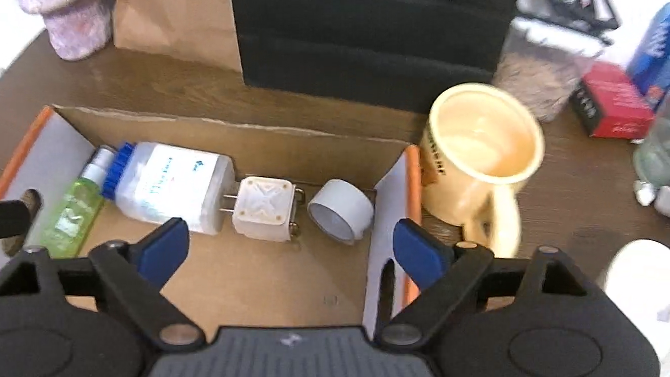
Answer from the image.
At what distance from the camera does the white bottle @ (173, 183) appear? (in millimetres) The white bottle @ (173, 183) sits about 284mm away.
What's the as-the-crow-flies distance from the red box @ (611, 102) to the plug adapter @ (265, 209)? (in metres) Approximately 0.397m.
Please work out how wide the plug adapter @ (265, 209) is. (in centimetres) 4.6cm
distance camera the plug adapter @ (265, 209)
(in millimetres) 278mm or so.
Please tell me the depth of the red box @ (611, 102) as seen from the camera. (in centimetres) Somewhere near 31.5cm.
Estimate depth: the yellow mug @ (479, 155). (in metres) It's roughly 0.305m from the lens.
